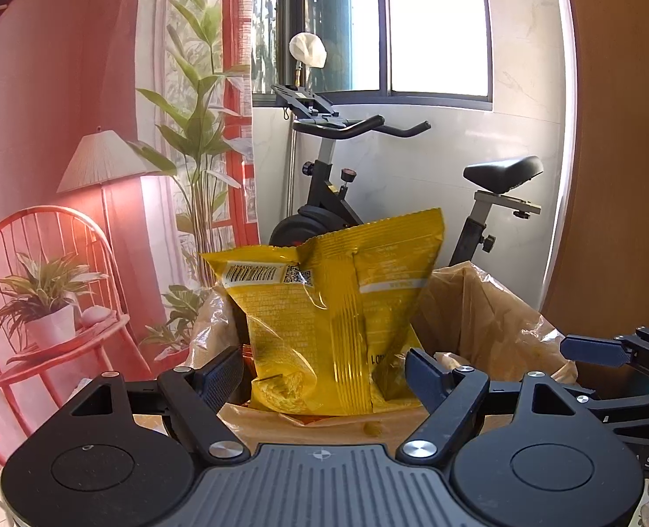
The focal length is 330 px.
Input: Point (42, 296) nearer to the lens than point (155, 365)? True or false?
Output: true
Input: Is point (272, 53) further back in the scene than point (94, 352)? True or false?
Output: true
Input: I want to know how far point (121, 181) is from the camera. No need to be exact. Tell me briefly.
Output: Close to 26 in.
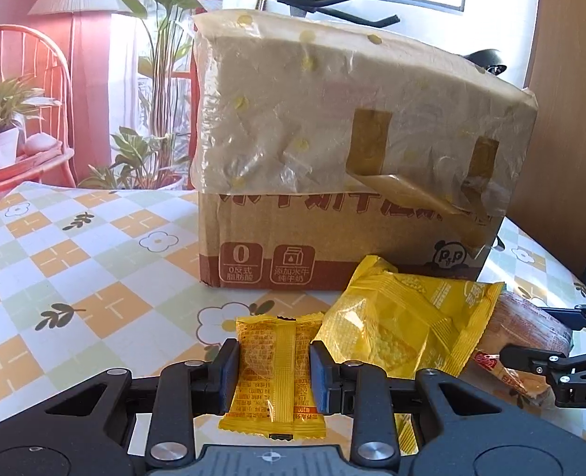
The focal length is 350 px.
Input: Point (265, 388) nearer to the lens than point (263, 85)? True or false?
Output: true
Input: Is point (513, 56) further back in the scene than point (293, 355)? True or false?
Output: true
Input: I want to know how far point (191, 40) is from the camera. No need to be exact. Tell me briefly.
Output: Close to 35 in.
